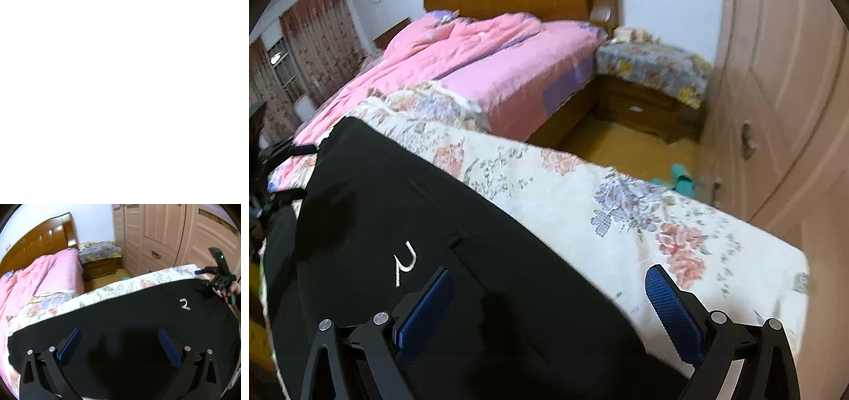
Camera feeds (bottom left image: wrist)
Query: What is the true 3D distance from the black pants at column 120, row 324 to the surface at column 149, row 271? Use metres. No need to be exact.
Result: About 0.81m apart.
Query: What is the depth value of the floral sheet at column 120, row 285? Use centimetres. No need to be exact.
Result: Somewhere near 27cm.
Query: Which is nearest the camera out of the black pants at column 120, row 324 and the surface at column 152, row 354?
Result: The surface at column 152, row 354.
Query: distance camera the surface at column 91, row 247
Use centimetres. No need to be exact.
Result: Roughly 110cm from the viewpoint.
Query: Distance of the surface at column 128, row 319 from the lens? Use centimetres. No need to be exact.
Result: 20cm or so.
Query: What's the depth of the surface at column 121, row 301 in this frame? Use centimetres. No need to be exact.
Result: The depth is 22cm.
